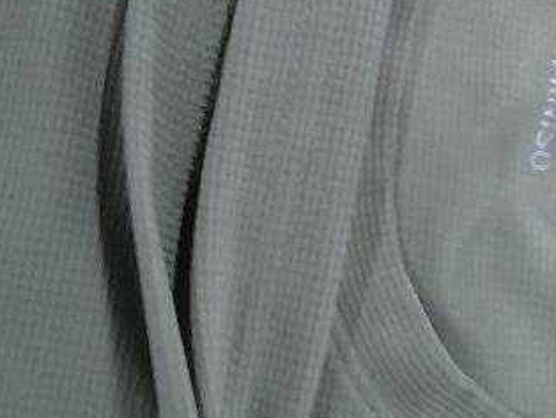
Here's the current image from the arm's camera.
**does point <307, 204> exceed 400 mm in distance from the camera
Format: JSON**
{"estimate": false}

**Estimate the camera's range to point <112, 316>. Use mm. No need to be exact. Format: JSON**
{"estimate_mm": 172}

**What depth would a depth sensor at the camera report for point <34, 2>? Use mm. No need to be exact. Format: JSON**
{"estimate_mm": 171}

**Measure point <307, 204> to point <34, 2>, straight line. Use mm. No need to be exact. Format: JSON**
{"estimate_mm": 70}

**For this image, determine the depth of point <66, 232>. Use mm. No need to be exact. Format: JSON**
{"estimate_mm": 173}

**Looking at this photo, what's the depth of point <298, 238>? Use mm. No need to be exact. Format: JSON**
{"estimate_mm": 176}

